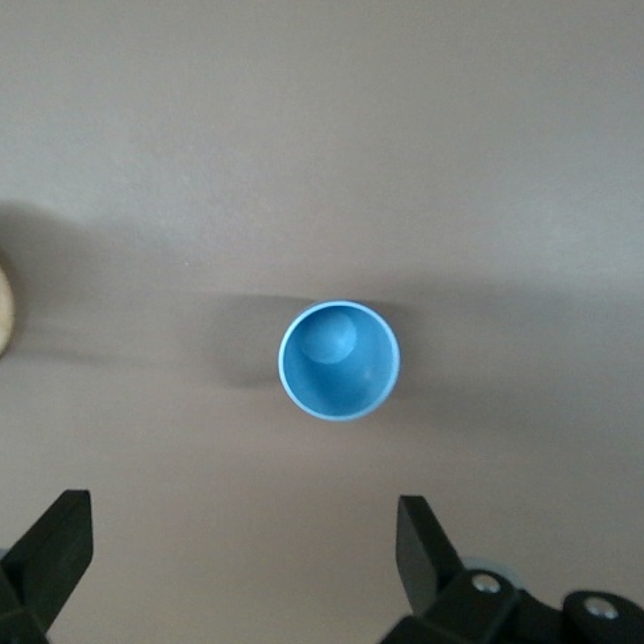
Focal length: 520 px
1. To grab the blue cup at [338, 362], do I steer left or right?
Hmm, right.
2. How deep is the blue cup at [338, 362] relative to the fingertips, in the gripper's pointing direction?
Roughly 279 millimeters ahead of the tips.
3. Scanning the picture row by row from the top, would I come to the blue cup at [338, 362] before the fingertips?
Yes.
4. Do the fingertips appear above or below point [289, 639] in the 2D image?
In the 2D image, the fingertips are above point [289, 639].
